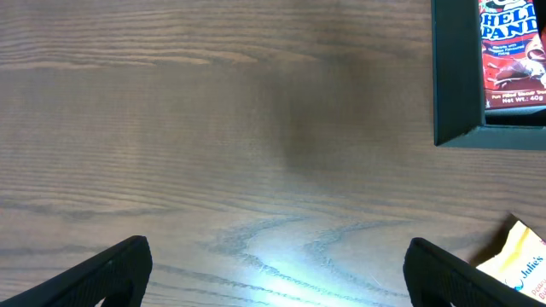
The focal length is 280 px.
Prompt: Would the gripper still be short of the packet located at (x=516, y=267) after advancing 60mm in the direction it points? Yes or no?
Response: Yes.

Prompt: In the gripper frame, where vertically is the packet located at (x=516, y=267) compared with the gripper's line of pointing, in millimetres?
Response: 129 down

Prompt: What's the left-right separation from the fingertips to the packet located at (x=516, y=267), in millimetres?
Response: 218 right

